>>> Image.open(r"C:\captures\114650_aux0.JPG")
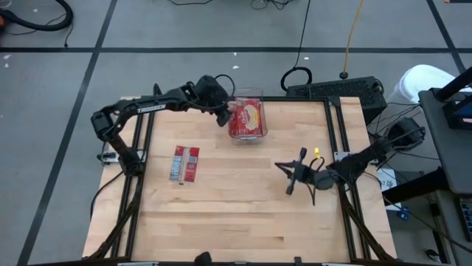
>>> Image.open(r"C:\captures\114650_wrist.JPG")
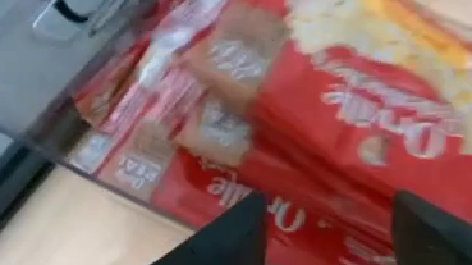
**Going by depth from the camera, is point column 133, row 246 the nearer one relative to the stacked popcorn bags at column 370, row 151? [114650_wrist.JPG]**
No

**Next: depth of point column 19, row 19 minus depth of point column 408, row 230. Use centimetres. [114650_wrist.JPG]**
9.7 cm

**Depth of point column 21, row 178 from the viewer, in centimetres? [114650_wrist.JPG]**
24.9 cm

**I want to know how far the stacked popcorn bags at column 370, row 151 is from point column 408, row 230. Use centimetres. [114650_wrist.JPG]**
6.8 cm

